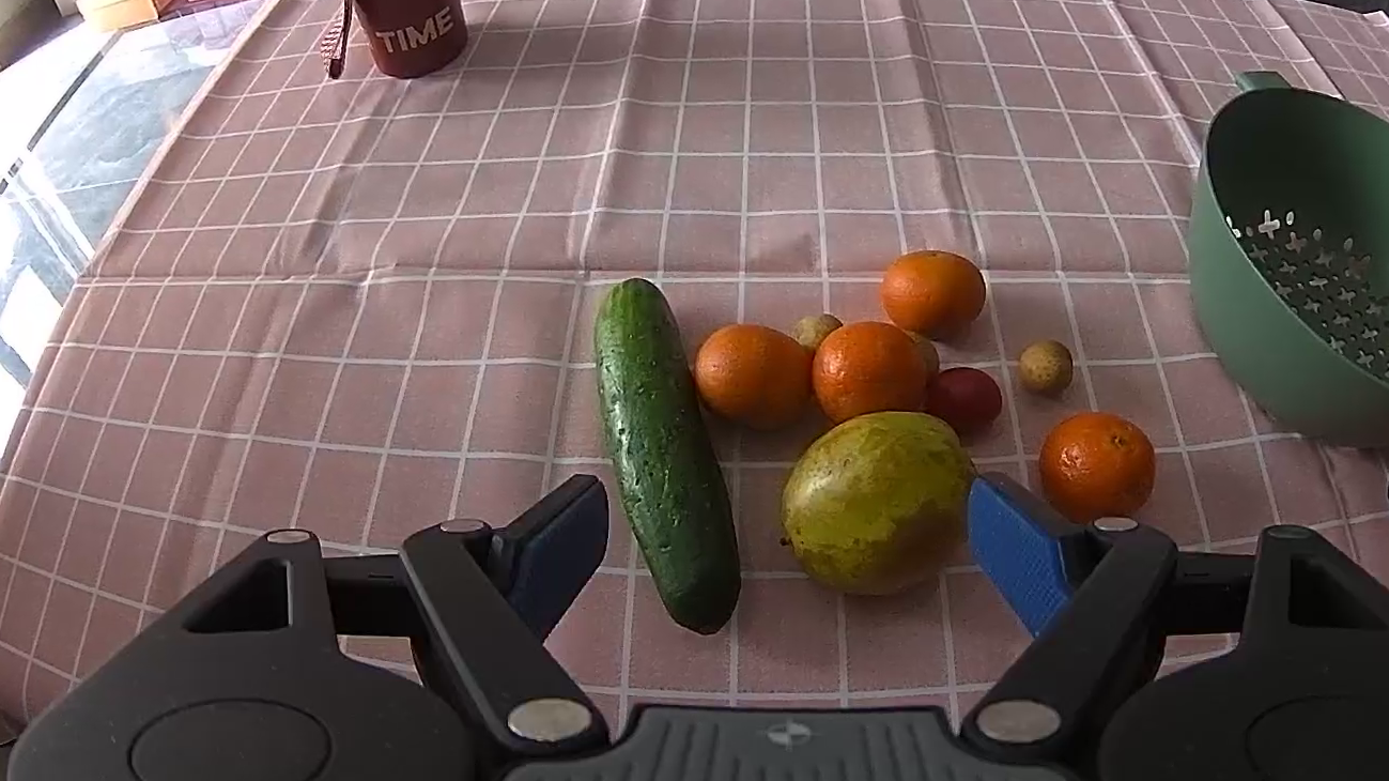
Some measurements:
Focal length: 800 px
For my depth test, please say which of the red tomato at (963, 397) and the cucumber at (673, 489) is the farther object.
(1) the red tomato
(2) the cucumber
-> 1
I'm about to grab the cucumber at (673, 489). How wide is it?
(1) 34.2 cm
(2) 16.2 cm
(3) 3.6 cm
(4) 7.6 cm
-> 3
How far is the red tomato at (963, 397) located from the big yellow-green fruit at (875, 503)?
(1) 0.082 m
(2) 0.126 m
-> 1
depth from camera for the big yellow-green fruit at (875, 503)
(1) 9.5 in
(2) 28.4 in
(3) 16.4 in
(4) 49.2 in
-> 1
